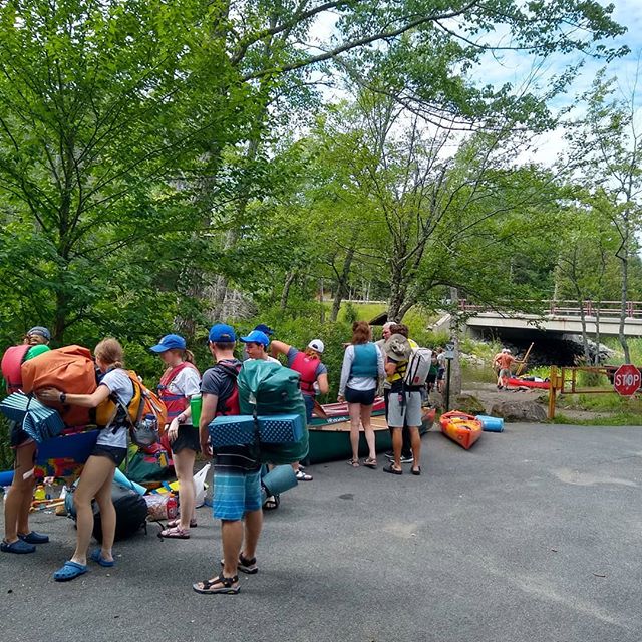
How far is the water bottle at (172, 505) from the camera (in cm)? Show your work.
Edge pixels: (171, 493), (172, 519)
True span: about 23.6 cm
Span in pixels = sqrt((172 - 171)^2 + (519 - 493)^2) = 26 px
Focal length: about 550 px
Depth = focal length * true span / span in pixels = 550 * 23.6 / 26 = 499.2 cm
